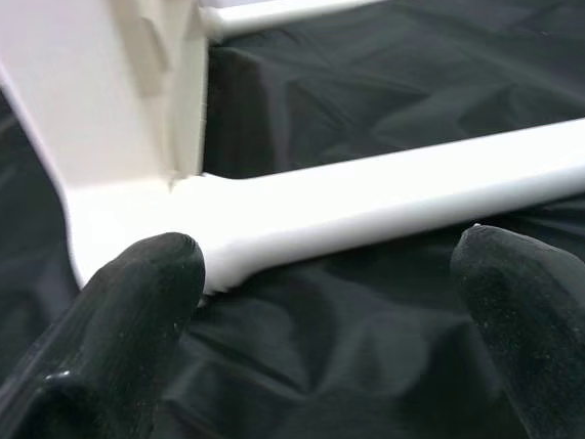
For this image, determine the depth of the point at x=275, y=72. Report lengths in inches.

14.3 inches

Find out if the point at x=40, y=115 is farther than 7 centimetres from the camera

yes

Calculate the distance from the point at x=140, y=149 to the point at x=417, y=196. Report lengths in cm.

9.9 centimetres

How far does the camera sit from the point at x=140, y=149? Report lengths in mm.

141 millimetres

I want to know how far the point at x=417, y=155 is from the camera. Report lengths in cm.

15.4 centimetres

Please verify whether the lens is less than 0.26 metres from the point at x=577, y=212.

yes

